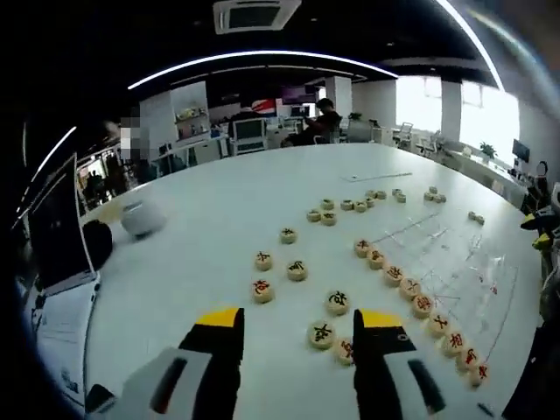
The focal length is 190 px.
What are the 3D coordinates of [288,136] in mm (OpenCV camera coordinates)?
(-89, -1489, 2765)

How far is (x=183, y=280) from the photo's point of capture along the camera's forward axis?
0.216 meters

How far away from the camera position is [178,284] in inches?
8.22

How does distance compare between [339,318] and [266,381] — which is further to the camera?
[339,318]

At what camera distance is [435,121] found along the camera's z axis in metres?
3.050

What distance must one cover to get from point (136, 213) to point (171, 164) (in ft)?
12.426

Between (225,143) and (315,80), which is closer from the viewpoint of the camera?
(225,143)

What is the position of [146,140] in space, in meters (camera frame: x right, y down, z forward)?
(-3.460, -2.036, 2.932)

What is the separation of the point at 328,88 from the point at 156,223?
266.31 inches

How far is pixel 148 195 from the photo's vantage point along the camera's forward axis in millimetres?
546

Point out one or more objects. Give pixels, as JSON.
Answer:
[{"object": "laptop", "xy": [52, 228]}]

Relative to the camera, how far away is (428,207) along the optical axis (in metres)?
0.343

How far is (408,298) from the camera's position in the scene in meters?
0.168

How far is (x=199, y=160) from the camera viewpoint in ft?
8.182

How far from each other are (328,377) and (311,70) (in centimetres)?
627.9

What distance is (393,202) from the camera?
36.6cm

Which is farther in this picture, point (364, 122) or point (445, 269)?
point (364, 122)

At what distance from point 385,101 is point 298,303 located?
6224mm
